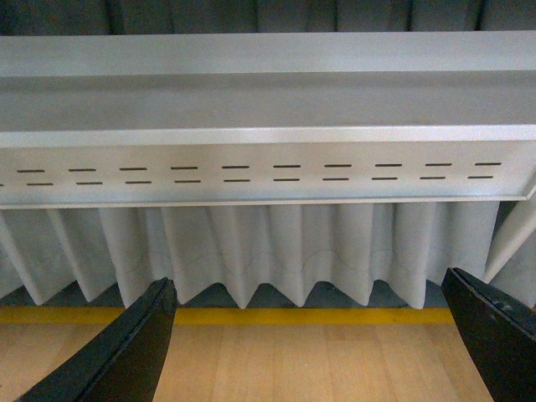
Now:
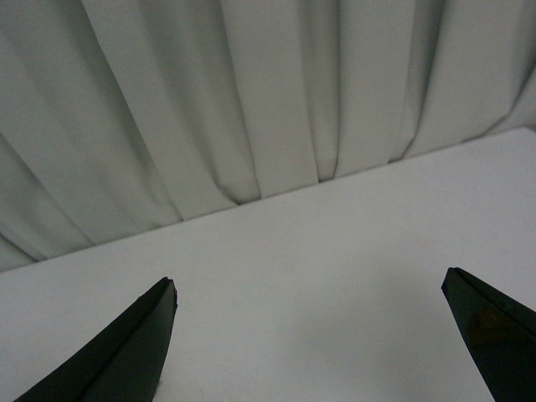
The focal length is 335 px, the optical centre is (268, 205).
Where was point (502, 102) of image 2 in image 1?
out of view
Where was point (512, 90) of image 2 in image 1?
out of view
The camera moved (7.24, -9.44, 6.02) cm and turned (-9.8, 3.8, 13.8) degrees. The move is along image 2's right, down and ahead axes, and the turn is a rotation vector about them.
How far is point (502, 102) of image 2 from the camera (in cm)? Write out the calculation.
Same point in image 1: out of view, so can't triangulate
Estimated depth: about 50.0 cm
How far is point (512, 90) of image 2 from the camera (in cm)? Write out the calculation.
Same point in image 1: out of view, so can't triangulate
Estimated depth: about 48.7 cm
